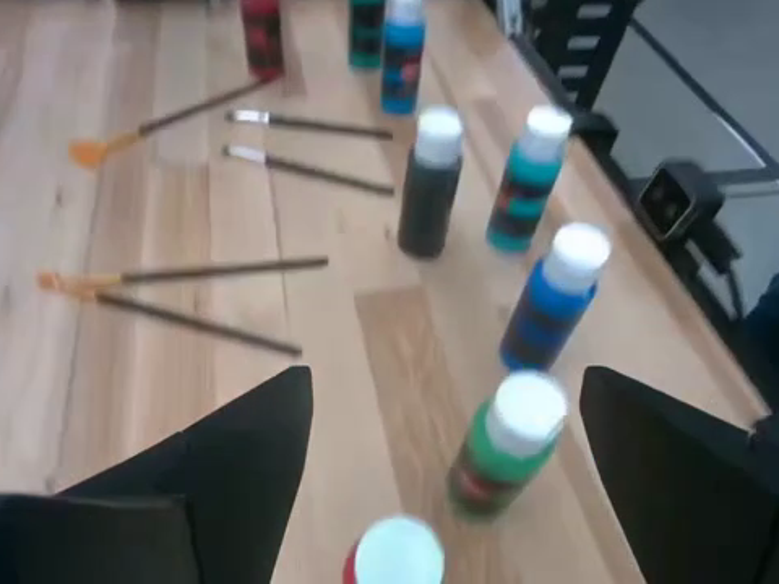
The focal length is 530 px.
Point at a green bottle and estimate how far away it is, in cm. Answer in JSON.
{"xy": [520, 420], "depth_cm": 19.0}
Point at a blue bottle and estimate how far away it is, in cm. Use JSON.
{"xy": [408, 67], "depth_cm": 43.5}
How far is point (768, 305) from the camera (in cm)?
82.5
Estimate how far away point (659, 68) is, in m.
2.224
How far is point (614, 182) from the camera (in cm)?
43.9
